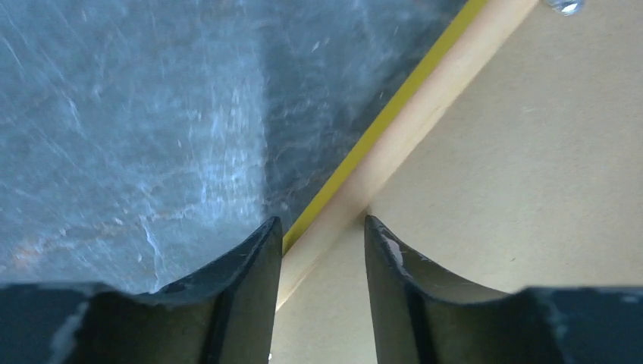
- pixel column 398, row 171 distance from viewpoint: 15 cm
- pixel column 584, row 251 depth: 18 cm
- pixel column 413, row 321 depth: 6 cm
